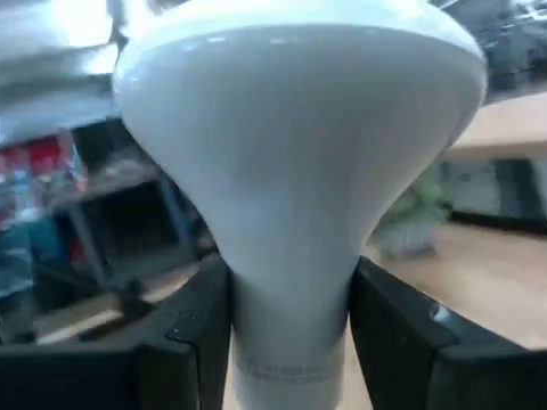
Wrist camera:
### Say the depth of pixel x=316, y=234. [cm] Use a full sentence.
The z-distance from the camera to pixel x=316, y=234 is 8.2 cm.

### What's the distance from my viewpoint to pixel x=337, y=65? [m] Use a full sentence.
Pixel x=337, y=65 lies at roughly 0.063 m from the camera.

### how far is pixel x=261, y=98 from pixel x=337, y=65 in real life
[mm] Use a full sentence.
Pixel x=261, y=98 lies at a distance from pixel x=337, y=65 of about 14 mm.

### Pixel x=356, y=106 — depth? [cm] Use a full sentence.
The distance from the camera to pixel x=356, y=106 is 6.7 cm.

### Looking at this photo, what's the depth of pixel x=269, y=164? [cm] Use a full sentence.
The camera sees pixel x=269, y=164 at a depth of 7.4 cm.

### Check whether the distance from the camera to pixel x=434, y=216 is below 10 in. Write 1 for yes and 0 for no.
0

